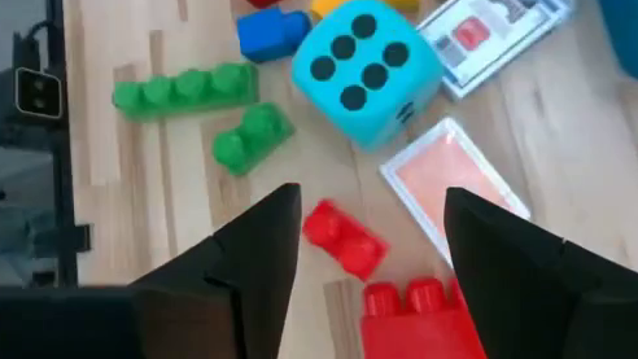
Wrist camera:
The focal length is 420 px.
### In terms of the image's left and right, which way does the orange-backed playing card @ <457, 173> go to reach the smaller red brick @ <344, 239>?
Left

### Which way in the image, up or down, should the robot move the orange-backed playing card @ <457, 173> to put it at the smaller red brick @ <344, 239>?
Down

